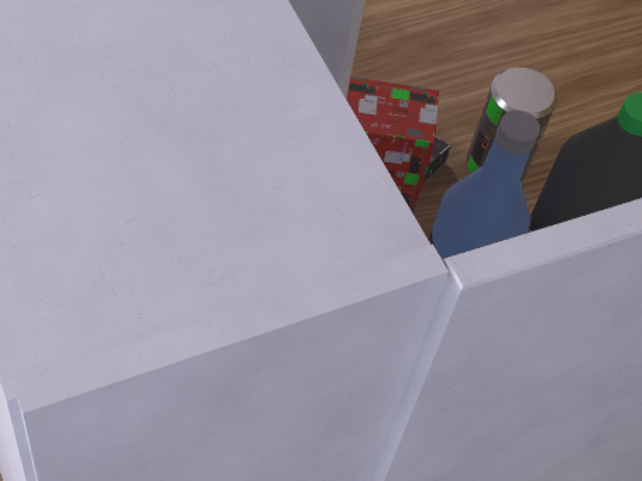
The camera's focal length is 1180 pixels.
The point at (263, 113) — depth (inches)? 17.6
I'd like the distance from the camera to the point at (302, 157). Report lengths in inches. 17.2
Is the point at (165, 233) less than 10 in away from where the picture was taken? (Y/N) N.
What's the spatial distance between the point at (302, 157) and the point at (361, 57) (inches)? 36.0
Relative to the camera, is the point at (292, 270) farther off than the point at (539, 2)? (Y/N) N.
